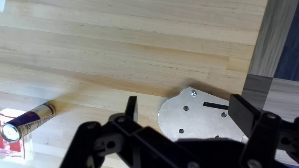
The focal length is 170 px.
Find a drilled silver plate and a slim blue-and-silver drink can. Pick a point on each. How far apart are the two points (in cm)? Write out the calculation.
Drilled silver plate: at (201, 121), depth ≈ 46.5 cm
Slim blue-and-silver drink can: at (30, 122), depth ≈ 44.1 cm
Offset across the image ≈ 44.9 cm
Depth offset = 46.5 - 44.1 = 2.4 cm
Straight-line distance = √(offset across the image² + depth offset²) = √(44.9² + 2.4²) = 45.0 cm
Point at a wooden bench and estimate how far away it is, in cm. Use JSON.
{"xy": [116, 46], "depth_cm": 46.3}
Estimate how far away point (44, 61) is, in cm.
50.0
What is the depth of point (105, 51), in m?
0.47
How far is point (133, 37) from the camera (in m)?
0.45
